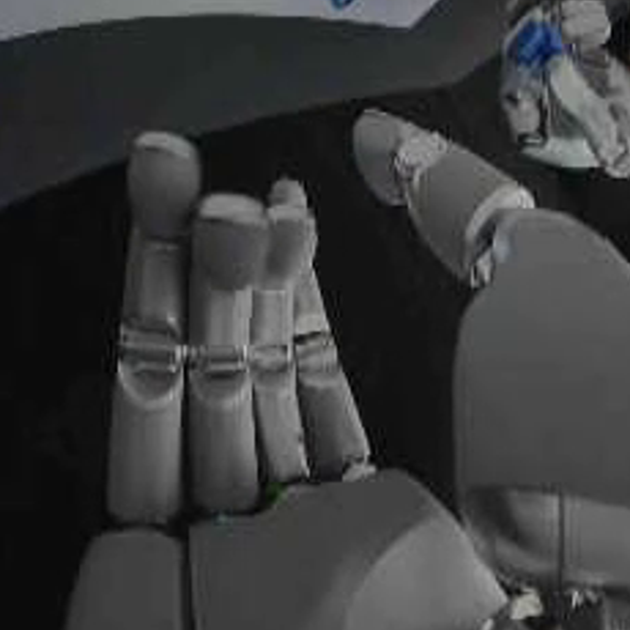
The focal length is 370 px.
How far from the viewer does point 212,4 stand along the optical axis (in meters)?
0.16

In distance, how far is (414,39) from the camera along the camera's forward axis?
0.35m

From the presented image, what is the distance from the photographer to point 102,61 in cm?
15.9

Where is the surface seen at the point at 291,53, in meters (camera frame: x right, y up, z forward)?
(-0.023, 0.163, 0.261)

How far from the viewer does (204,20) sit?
0.572 feet

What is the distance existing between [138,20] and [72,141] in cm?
9.5

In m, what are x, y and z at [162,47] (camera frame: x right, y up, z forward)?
(-0.090, 0.116, 0.178)

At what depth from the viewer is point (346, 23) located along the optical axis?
0.838ft

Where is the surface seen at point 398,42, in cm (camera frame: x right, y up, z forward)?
(8.4, 23.4, 34.2)

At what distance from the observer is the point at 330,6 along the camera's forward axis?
212 millimetres

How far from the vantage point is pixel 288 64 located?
27.8cm

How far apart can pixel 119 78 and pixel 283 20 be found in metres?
0.11

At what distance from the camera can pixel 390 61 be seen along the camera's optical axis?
0.39m

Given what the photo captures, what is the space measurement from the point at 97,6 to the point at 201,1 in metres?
0.05

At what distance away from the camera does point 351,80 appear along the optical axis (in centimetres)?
38.6
